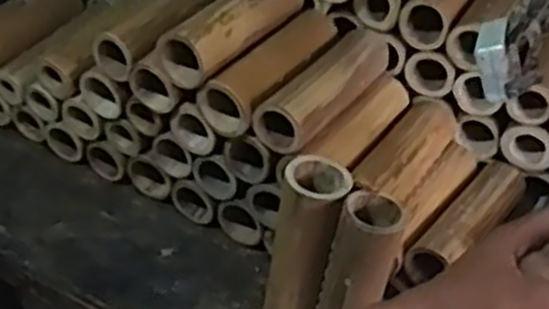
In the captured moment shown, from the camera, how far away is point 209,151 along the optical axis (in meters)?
0.778

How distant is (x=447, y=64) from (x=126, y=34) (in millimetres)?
324

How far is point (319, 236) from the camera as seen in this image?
66.0 centimetres

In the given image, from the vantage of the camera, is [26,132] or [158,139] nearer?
[158,139]

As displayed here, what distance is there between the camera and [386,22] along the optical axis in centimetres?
80.6

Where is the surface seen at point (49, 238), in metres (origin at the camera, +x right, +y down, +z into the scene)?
(-0.239, 0.089, 0.823)

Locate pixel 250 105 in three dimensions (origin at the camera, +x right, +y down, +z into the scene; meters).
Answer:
(-0.023, -0.045, 0.725)

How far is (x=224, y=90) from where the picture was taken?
71.9cm

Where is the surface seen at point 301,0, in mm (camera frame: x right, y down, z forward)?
(28, -161, 820)

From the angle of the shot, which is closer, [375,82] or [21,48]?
[375,82]

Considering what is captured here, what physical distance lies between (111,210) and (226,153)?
0.571ft

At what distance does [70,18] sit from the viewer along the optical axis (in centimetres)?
97.4

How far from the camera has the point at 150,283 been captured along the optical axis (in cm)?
78.5

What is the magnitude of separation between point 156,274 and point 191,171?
0.112m

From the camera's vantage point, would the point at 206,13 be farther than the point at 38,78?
No

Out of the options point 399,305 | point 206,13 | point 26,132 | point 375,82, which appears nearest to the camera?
point 399,305

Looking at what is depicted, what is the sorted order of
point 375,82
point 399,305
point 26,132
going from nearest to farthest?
point 399,305 < point 375,82 < point 26,132

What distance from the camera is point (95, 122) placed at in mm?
846

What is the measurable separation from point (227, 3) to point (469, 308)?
412 mm

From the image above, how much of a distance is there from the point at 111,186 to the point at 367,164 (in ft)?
1.030

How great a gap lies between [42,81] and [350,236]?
1.338ft

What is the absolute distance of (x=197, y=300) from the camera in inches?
30.11

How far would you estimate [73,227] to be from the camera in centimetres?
83.5
